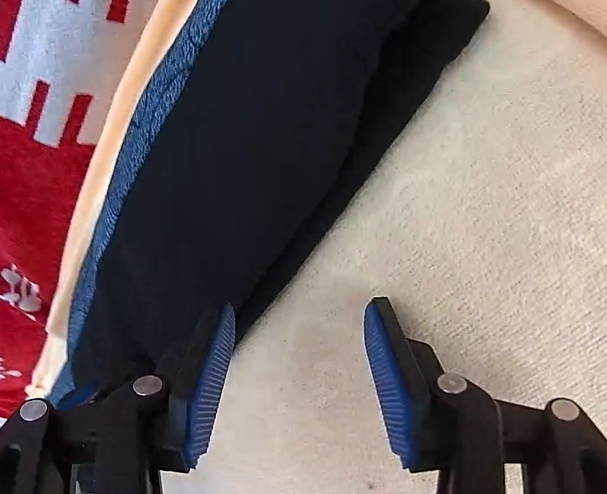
If I'm looking through this camera, how far away is point (36, 361)? In millimeters, please. Answer in JSON.
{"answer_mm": 558}

What distance is point (46, 321) from the camera at? In millimeters, please. Answer in JSON.
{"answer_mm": 428}

I need the actual distance from point (46, 321) to point (514, 392), not the on-screen one. In millimeters, please. Answer in JSON.
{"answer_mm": 517}

From where the camera is, is point (214, 3) the more distant one compared to point (226, 433)? Answer in JSON.
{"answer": false}

the depth at point (133, 62)? In millimeters, please. Answer in JSON.
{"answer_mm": 231}

From the camera's point of view, is point (54, 478) more than 40 millimeters away? Answer in JSON.
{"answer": true}

